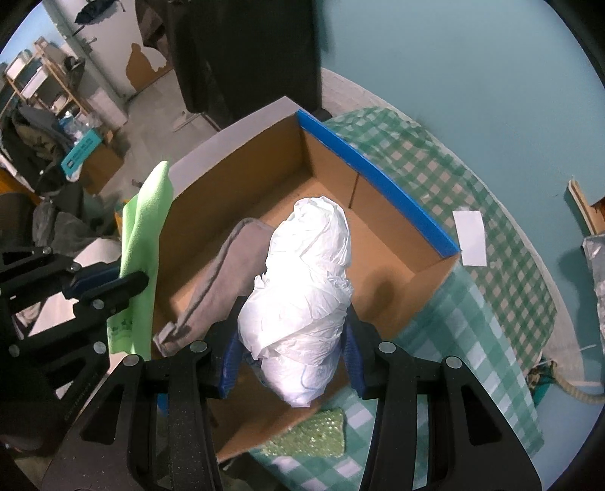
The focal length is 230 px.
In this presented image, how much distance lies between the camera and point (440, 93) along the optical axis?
494 mm

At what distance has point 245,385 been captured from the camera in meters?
0.24

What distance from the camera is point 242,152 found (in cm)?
22.9

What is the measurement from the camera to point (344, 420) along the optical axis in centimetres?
22.4

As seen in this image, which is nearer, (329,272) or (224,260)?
(329,272)

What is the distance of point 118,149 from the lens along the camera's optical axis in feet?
4.63

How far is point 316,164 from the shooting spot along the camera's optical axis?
0.29 meters

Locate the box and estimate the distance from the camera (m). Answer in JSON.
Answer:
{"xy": [378, 178], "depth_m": 0.201}

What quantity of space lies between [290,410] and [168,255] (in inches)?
8.71

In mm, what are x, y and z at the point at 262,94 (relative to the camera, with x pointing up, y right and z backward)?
(583, -118, -766)

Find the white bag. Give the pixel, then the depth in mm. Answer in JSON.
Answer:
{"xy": [306, 287], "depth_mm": 86}

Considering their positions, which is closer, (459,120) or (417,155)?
(459,120)

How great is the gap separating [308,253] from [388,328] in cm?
14.1

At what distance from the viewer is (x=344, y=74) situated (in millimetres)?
762

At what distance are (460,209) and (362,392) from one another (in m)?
0.78

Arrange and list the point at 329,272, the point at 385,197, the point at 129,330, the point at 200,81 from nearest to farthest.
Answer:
1. the point at 329,272
2. the point at 129,330
3. the point at 385,197
4. the point at 200,81

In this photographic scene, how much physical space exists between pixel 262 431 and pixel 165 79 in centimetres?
272.4

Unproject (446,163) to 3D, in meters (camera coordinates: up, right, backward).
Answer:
(0.278, 0.529, -0.644)

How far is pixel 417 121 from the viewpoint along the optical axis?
0.67m
